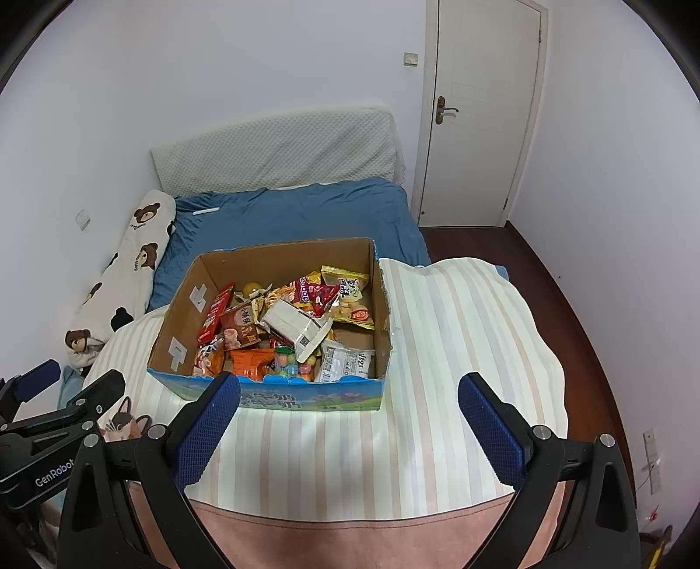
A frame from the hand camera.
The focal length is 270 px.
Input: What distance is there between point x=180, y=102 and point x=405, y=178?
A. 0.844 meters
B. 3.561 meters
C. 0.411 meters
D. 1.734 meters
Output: D
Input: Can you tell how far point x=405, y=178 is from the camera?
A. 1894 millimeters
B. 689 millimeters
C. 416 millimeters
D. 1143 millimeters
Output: A
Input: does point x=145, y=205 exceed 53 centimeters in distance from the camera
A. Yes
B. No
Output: A
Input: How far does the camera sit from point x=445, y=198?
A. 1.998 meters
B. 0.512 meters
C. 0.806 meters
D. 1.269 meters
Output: A
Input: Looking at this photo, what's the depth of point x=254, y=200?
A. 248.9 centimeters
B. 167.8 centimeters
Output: B
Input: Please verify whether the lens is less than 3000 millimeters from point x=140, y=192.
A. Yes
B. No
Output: A
